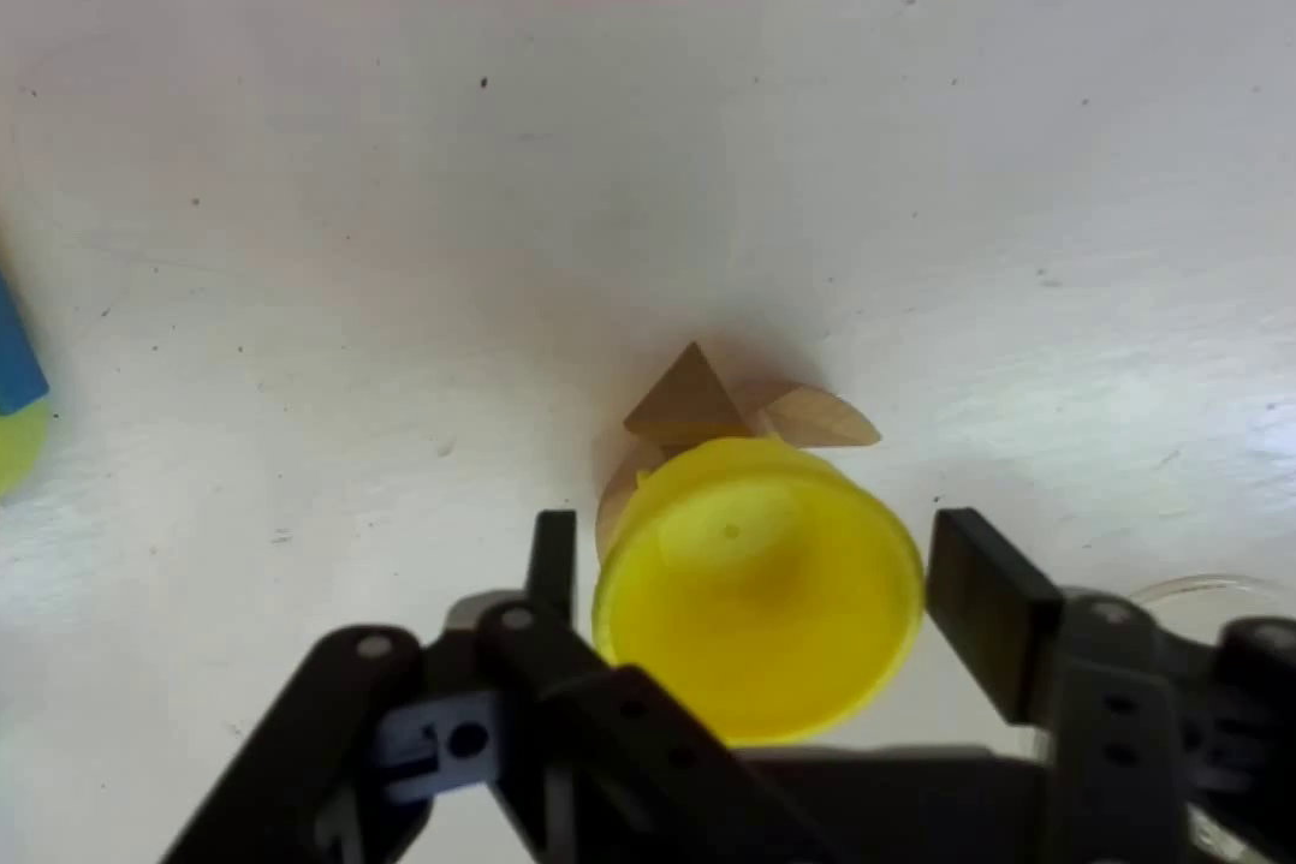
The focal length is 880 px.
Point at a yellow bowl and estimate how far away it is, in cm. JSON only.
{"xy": [760, 661], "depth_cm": 17.5}
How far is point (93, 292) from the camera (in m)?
0.210
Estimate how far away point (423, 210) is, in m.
0.206
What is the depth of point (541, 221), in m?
0.207
